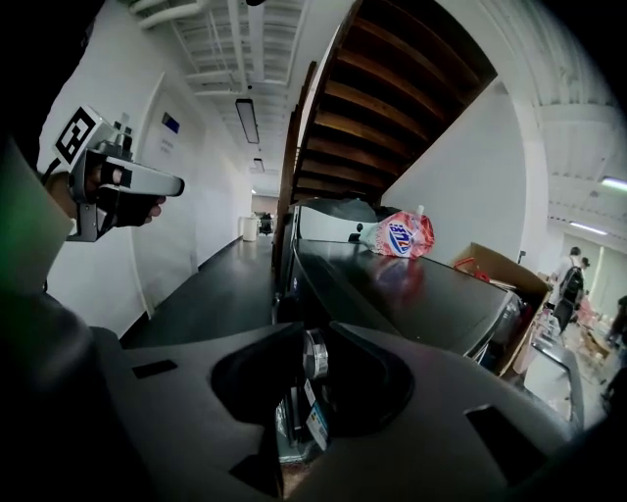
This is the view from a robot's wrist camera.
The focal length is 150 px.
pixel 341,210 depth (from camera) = 0.81 m
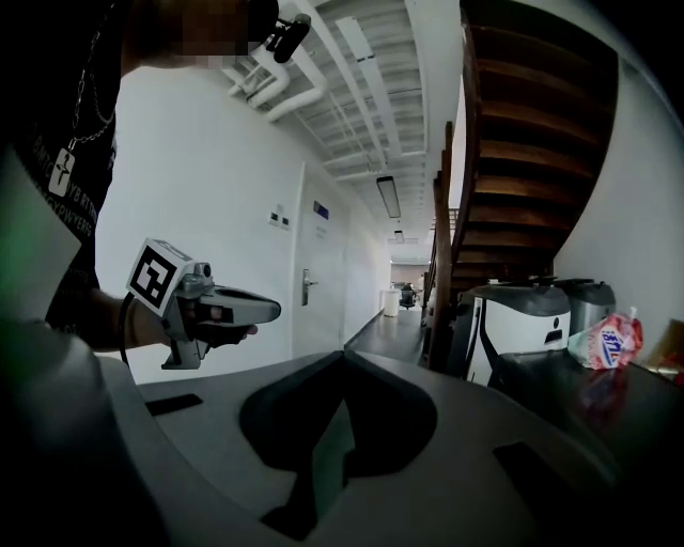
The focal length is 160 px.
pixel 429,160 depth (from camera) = 1.41 m
